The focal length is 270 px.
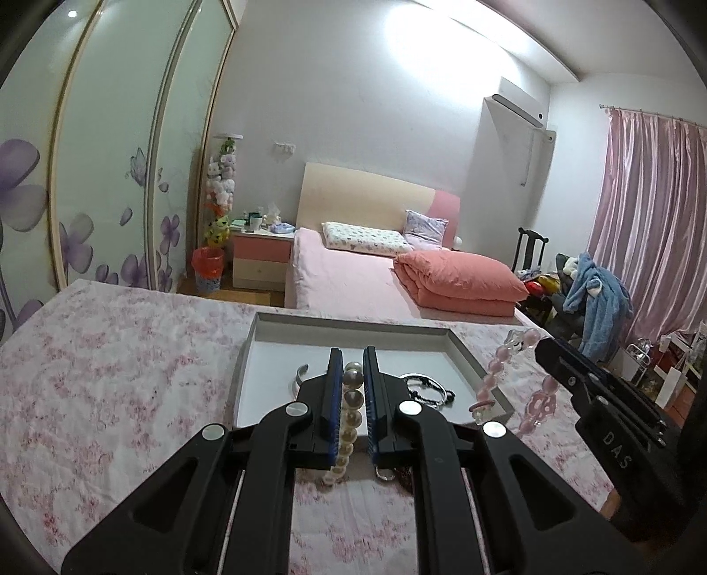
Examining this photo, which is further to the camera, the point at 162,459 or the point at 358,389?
the point at 162,459

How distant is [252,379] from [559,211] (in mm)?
3245

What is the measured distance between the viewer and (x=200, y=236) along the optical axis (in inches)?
79.44

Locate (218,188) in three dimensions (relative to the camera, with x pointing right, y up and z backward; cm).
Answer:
(-101.0, 75.0, -179.0)

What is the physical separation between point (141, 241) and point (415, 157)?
2.231 metres

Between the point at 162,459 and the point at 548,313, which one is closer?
the point at 162,459

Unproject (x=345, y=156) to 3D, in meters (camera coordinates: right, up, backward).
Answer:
(-0.062, 1.094, -2.105)

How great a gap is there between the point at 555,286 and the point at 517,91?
2.050m

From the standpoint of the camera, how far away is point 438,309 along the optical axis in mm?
1348

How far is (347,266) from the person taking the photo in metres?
1.646

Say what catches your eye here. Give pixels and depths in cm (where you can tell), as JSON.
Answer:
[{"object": "silver cuff", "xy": [298, 375]}, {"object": "pink floral cloth", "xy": [111, 376]}, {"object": "pink bed", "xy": [354, 274], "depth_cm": 153.9}, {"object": "white pearl bracelet", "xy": [349, 412]}, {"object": "grey tray", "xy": [265, 330], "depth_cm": 37.9}, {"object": "black-bead bangle", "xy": [427, 389]}]

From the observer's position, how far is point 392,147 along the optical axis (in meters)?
2.147

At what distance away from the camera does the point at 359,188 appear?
7.159 feet

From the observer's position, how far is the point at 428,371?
386 mm

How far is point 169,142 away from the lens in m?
1.188

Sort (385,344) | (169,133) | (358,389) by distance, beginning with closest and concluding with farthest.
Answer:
(358,389), (385,344), (169,133)

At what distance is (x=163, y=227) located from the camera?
1397 millimetres

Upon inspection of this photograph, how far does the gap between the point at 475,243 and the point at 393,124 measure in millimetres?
1486
